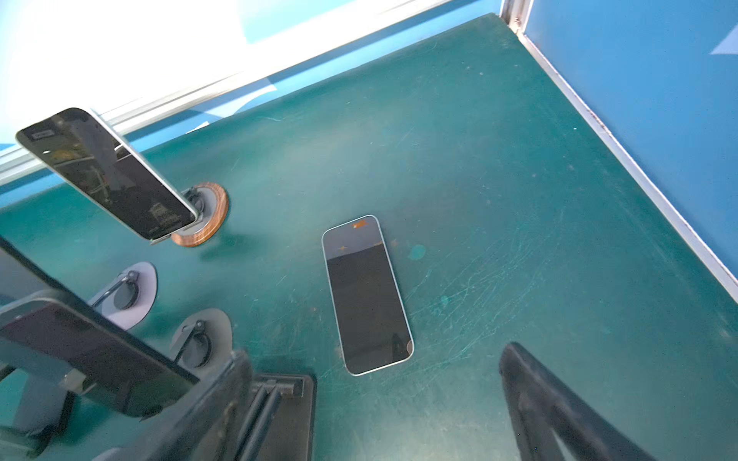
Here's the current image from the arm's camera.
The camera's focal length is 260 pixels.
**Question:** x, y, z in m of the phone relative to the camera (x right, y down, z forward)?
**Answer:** (-0.003, 0.083, 0.276)

